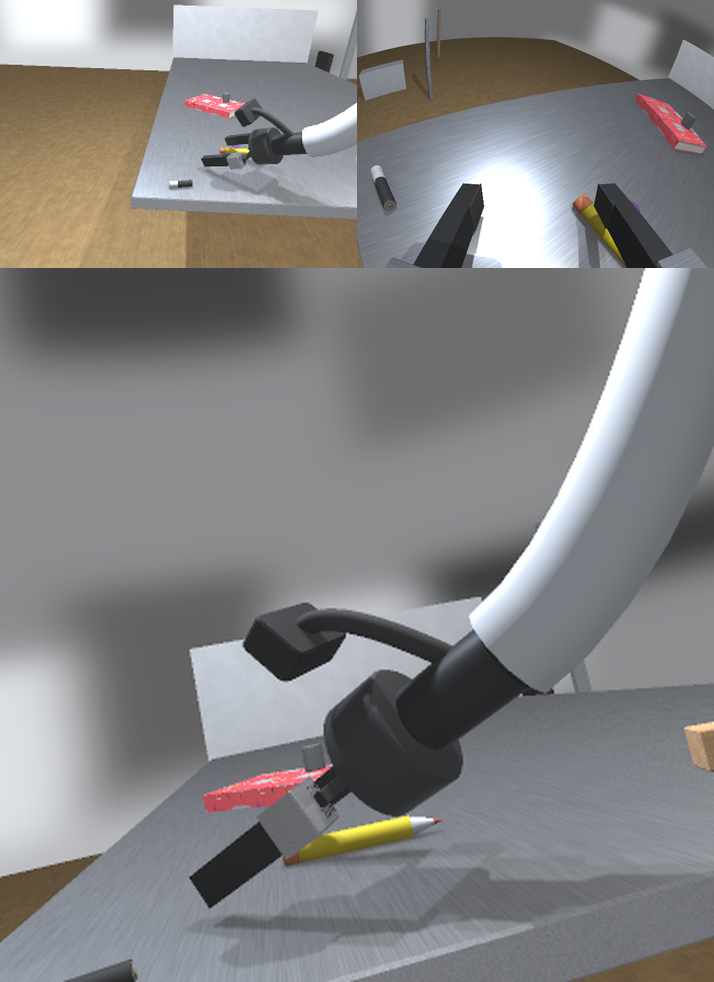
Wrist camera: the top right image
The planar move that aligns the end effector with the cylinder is 38 cm to the right and 3 cm up.
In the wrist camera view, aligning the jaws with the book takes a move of 31 cm to the right and 2 cm up.
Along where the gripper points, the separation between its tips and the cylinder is 20 cm.
